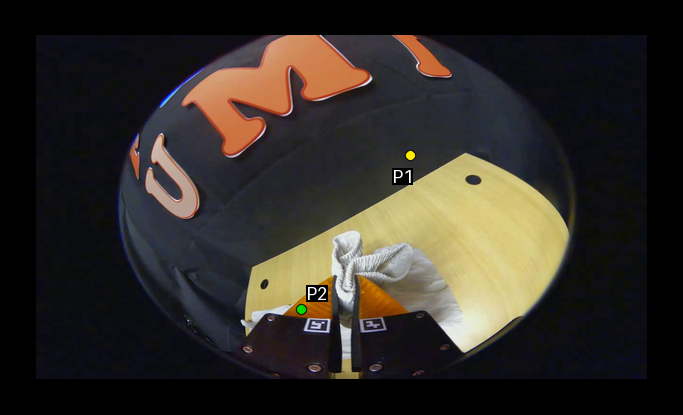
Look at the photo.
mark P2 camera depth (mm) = 68
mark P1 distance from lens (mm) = 331
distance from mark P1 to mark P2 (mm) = 392
